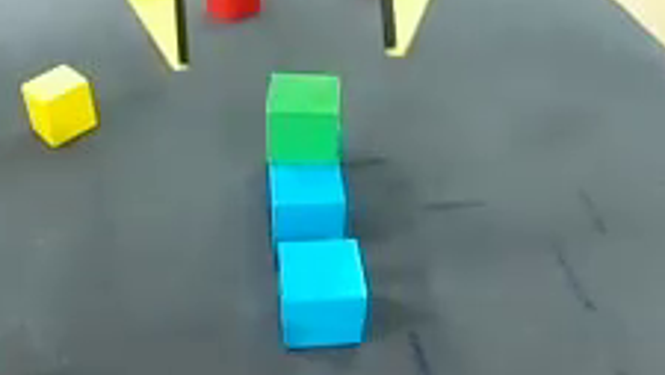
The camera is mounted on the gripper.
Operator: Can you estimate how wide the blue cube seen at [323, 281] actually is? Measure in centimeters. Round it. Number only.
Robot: 3
